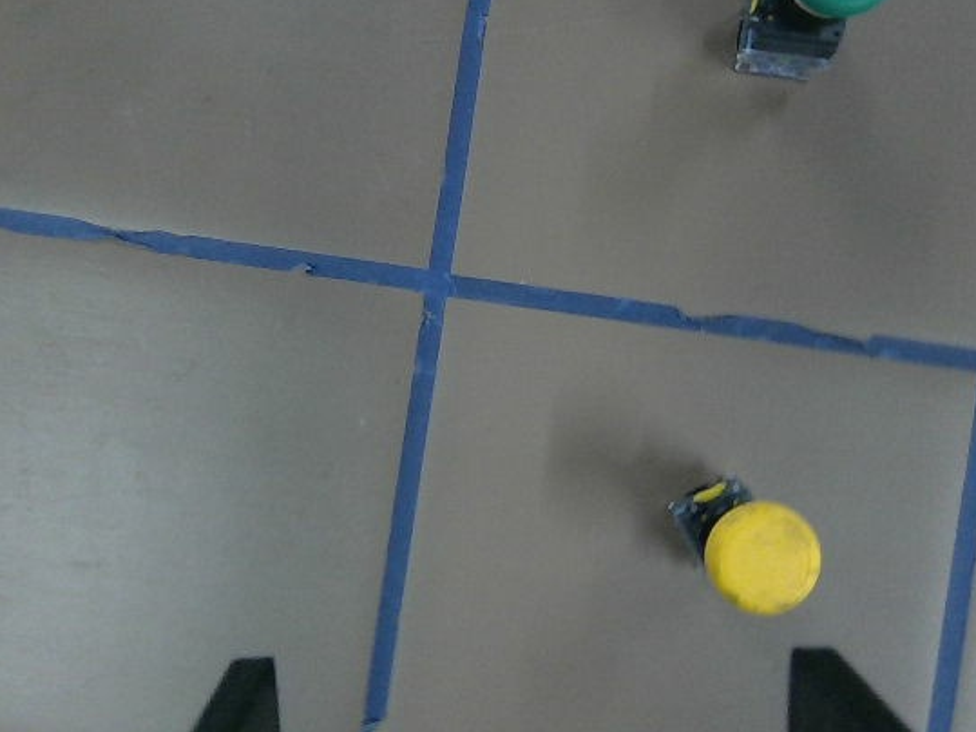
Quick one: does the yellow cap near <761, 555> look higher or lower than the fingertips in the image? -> higher
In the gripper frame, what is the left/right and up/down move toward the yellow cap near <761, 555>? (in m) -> 0.090 right; 0.021 down
